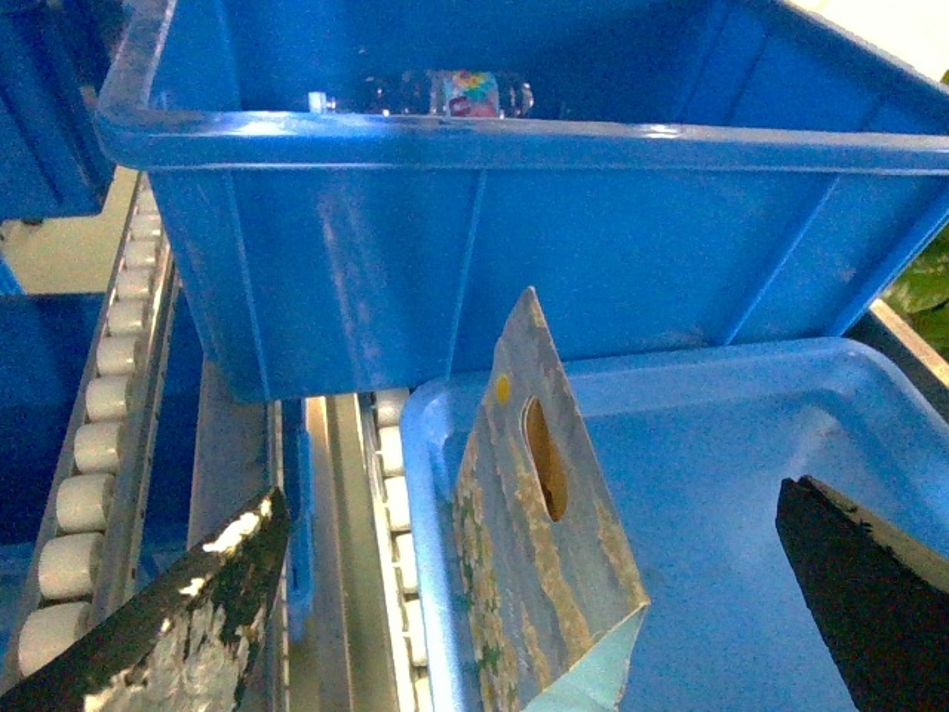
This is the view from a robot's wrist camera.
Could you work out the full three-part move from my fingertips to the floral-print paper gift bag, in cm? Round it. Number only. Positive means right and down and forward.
(1, 9, 5)
